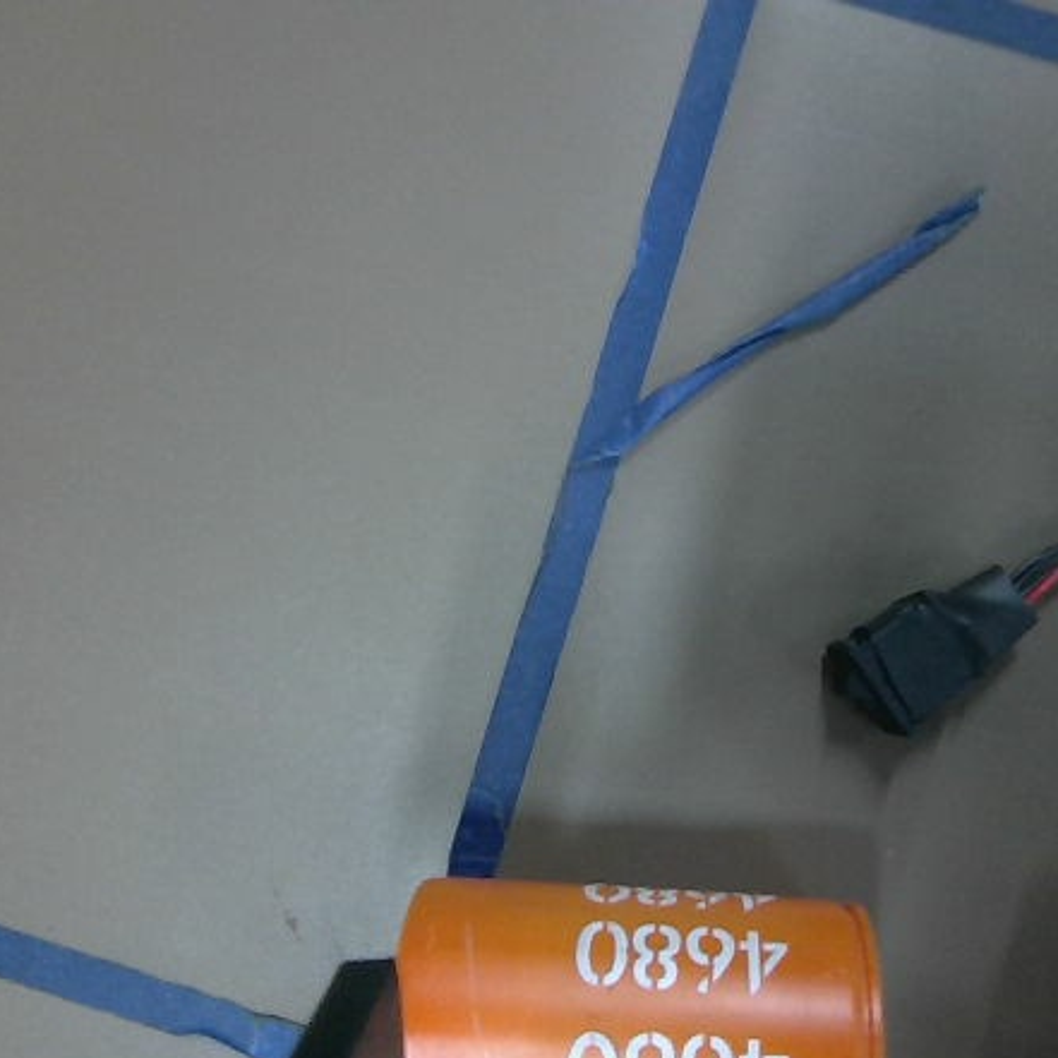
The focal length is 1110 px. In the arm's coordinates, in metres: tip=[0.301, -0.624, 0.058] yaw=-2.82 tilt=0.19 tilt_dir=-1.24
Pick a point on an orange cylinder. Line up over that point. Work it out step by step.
Orange cylinder: at (639, 1023)
Spot straight below the gripper: (725, 956)
Gap right in the picture ≈ -0.014 m
Gap up in the picture ≈ -0.008 m
Picture right, in the arm's axes = (cos(yaw), sin(yaw)) = (cos(-2.82), sin(-2.82)) = (-0.949, -0.316)
Picture up, in the arm's axes = (-sin(yaw), cos(yaw)) = (0.316, -0.949)
Move = gap right · picture right + gap up · picture up = -0.014 · (-0.949, -0.316) + (-0.008) · (0.316, -0.949) = (0.011, 0.012) m
Goal = tip + move = (0.301, -0.624) + (0.011, 0.012) = (0.312, -0.612) m
Distance to move = √(0.011² + 0.012²) = 0.016 m
Lined up before the move (within 0.02 m)? 0.016 < 0.02, so yes
